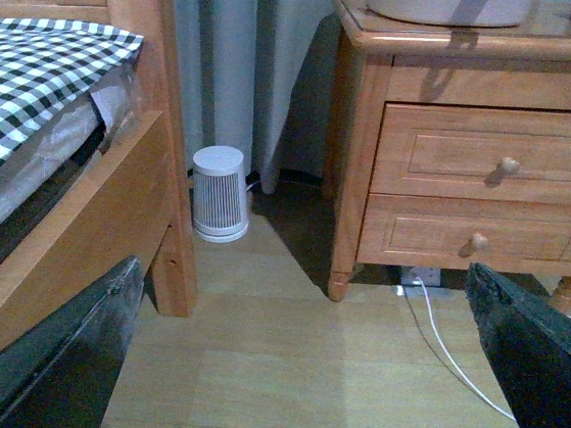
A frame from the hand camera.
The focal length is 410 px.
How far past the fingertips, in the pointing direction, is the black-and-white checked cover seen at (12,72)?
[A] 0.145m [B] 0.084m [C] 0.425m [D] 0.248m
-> D
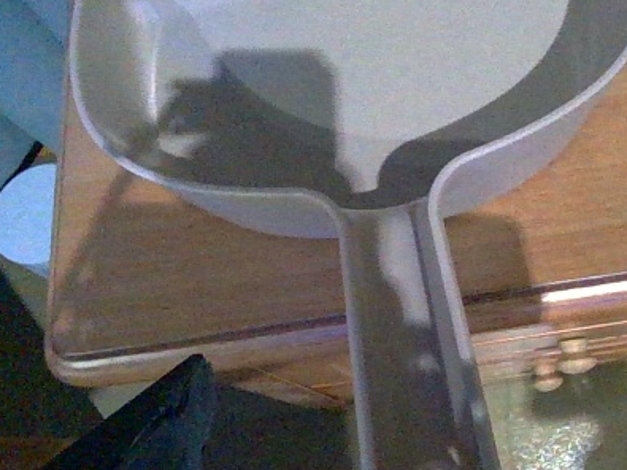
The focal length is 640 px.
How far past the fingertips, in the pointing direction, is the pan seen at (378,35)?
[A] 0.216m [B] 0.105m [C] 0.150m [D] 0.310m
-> A
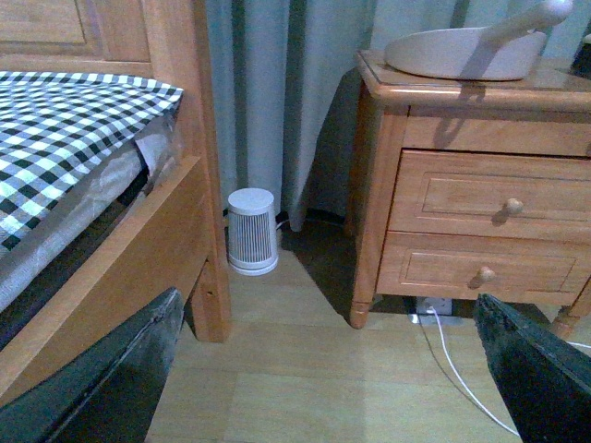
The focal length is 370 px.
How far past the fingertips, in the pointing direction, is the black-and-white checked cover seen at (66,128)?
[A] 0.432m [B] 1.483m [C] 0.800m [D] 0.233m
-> D
